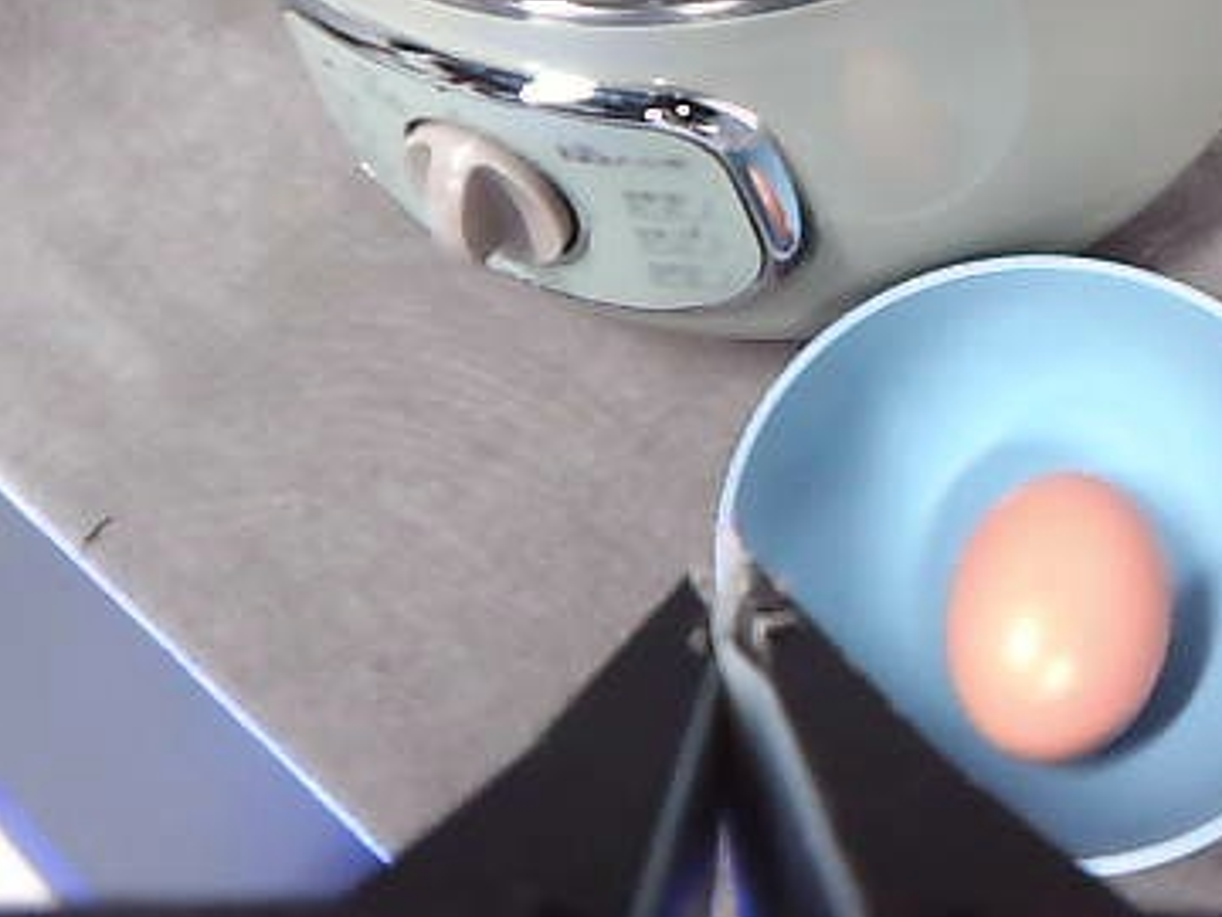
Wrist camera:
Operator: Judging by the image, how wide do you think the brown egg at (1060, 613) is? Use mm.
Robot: approximately 43 mm
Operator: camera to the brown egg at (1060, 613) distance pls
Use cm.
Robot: approximately 29.3 cm
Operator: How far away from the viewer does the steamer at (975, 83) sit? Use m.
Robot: approximately 0.283 m
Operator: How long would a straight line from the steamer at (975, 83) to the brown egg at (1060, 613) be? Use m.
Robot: approximately 0.102 m
